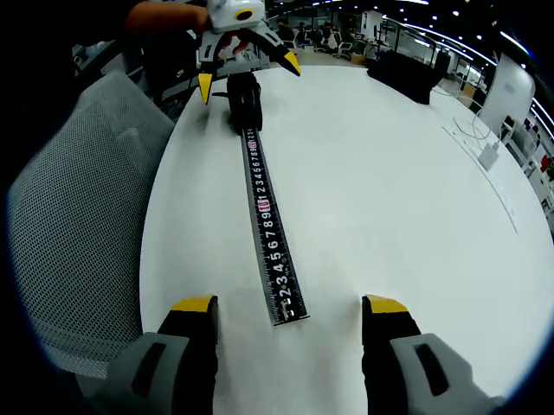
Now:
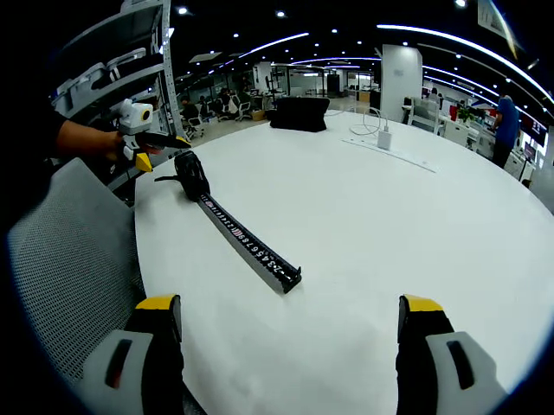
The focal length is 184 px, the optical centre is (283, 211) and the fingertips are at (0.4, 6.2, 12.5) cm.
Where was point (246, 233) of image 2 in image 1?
[274, 212]
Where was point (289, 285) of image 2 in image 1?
[287, 320]
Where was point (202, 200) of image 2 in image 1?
[247, 136]
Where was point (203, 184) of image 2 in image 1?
[256, 115]
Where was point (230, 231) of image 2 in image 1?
[256, 199]
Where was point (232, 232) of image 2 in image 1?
[258, 202]
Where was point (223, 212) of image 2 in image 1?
[263, 164]
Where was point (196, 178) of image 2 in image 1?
[247, 107]
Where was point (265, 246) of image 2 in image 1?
[286, 248]
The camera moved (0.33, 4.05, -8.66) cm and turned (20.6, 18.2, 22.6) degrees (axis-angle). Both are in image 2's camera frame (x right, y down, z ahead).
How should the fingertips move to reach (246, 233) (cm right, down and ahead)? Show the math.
In image 1: (274, 212)
Lens distortion: small
With the camera's turn undone = (274, 212) rotated by (-20.6, -18.2, -22.6) degrees = (226, 299)
Shift in y = 299 - 233 = 66 px
Pixels from centre = 299 - 211 = 88 px
Depth = (focal length * move down - pixels from centre * move ahead) / shift = (184 * 4.05 - 88 * (-8.66)) / 66 = (745.2 - (-762.08)) / 66 = 1507.28 / 66 = 22.8 cm
Right of the camera = (x - centre x) * depth / focal length = (246 - 283) * 22.8 / 184 = -4.6 cm
Down from the camera = (y - centre y) * depth / focal length = (233 - 211) * 22.8 / 184 = 2.7 cm
Offset = (right, down, depth) - fingertips = (-4.6, 2.7, 22.8) - (0.4, 6.2, 12.5) = (-5.0, -3.5, 10.3) cm
Would the fingertips close on that exact spot? no
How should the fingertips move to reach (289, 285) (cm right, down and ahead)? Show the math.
In image 1: (287, 320)
Lens distortion: large, but it mostly cancels out here
With the camera's turn undone = (287, 320) rotated by (-20.6, -18.2, -22.6) degrees = (293, 437)
Shift in y = 437 - 285 = 152 px
Pixels from centre = 437 - 211 = 226 px
Depth = (focal length * move down - pixels from centre * move ahead) / shift = (184 * 4.05 - 226 * (-8.66)) / 152 = (745.2 - (-1957.16)) / 152 = 2702.36 / 152 = 17.8 cm
Right of the camera ~ 0.6 cm
Down from the camera ~ 7.6 cm
Offset = (right, down, depth) - fingertips = (0.6, 7.6, 17.8) - (0.4, 6.2, 12.5) = (0.2, 1.4, 5.3) cm
Would the fingertips close on that exact spot? no
